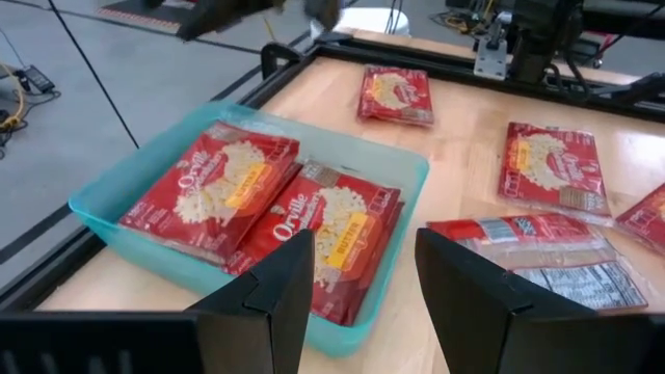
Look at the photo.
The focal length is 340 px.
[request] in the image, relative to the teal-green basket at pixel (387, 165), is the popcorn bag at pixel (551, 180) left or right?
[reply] Right
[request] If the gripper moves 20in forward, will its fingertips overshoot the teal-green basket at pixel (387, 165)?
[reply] Yep
